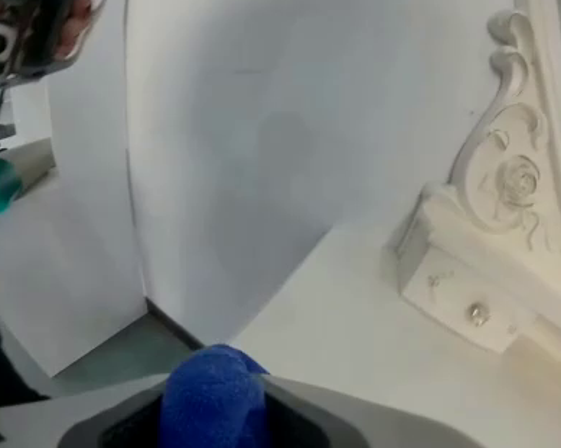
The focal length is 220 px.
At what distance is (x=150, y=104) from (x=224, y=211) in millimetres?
385

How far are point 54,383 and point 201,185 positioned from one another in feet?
3.315

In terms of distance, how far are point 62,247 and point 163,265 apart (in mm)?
360

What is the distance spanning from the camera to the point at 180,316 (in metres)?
0.754

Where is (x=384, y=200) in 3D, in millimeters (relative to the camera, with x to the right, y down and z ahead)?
(181, -43, 392)

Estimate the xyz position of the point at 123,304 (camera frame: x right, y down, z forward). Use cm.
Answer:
(-65.9, 33.2, 72.0)

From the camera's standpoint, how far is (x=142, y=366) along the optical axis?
64.5cm

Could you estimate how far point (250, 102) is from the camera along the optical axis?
0.434 m

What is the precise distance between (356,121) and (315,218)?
0.189 m

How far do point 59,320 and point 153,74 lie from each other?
0.874 m

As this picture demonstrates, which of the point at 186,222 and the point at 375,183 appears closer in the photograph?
the point at 375,183

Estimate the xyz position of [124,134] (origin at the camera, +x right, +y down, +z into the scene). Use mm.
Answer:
(-478, -318, 583)

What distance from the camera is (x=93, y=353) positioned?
0.589 meters

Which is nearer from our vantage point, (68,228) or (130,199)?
(68,228)

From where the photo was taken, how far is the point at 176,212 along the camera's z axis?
0.601 metres

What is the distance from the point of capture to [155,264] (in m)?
0.730

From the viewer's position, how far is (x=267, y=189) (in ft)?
1.553

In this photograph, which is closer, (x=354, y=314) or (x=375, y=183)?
(x=354, y=314)

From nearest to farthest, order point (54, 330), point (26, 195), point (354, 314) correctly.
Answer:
1. point (354, 314)
2. point (26, 195)
3. point (54, 330)

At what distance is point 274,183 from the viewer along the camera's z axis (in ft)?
1.524

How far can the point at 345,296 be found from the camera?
275 mm

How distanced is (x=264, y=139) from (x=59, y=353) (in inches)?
40.49

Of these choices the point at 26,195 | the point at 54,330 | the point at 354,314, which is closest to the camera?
the point at 354,314
